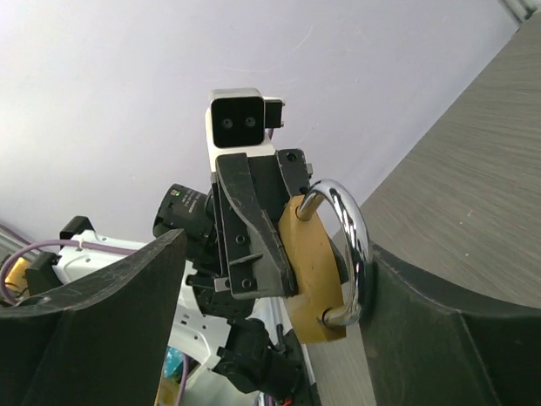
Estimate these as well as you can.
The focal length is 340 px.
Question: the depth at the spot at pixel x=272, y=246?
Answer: The spot at pixel x=272, y=246 is at a depth of 17.4 centimetres.

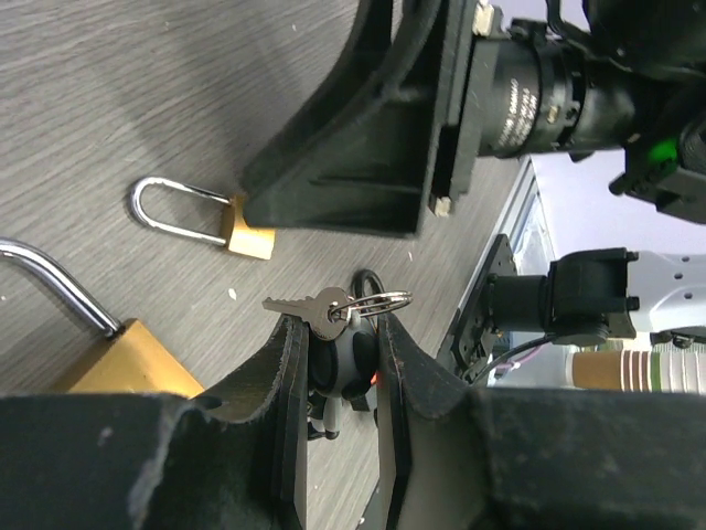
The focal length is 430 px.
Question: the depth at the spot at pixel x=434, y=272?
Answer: The spot at pixel x=434, y=272 is at a depth of 40.5 centimetres.

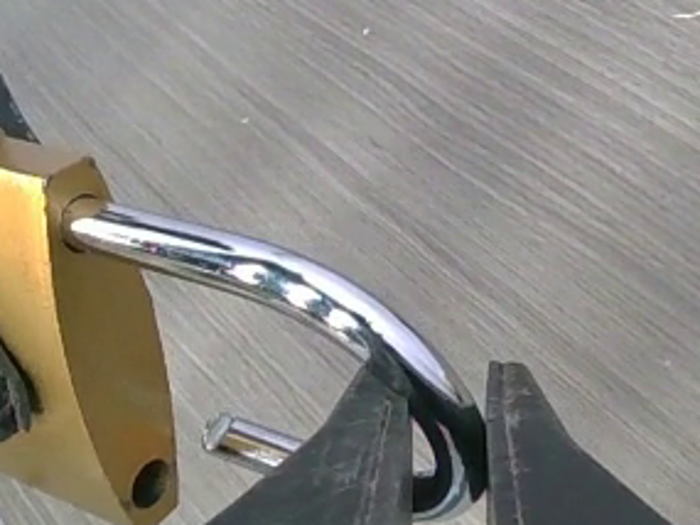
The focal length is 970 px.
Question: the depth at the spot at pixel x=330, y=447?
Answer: The spot at pixel x=330, y=447 is at a depth of 10.5 centimetres.

